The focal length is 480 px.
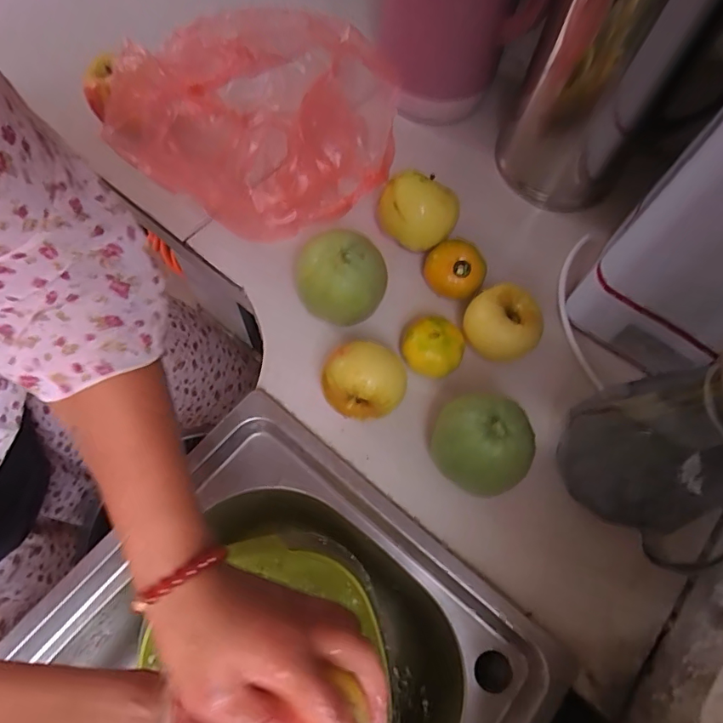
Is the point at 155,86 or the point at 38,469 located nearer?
the point at 155,86

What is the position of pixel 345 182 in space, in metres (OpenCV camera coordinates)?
(-0.017, -0.194, 0.533)

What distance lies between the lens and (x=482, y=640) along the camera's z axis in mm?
399

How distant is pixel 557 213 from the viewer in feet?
1.874

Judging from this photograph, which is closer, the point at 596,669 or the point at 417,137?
the point at 596,669

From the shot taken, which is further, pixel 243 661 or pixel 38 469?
pixel 38 469

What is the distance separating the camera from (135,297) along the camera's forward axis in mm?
295

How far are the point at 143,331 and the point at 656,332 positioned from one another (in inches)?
16.78

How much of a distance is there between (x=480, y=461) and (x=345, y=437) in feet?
0.444

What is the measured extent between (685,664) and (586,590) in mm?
81

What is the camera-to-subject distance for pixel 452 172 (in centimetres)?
59.4

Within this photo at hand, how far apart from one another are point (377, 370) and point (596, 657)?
30.0 centimetres

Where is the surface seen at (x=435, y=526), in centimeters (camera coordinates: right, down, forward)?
(6.6, 14.9, 42.7)

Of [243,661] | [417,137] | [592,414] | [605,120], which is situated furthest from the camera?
[417,137]

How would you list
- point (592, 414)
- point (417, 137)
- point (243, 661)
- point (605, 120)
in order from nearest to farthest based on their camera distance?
point (243, 661)
point (592, 414)
point (605, 120)
point (417, 137)

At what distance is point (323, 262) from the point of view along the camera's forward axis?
0.441m

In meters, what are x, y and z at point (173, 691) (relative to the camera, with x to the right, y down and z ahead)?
(-0.099, 0.174, 0.247)

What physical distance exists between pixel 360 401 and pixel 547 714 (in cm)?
28.9

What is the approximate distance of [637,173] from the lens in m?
0.525

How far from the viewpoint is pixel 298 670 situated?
9.82 inches

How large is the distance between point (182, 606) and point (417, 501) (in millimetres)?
235

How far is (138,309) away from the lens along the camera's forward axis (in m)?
0.296

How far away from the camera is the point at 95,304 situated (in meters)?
0.278
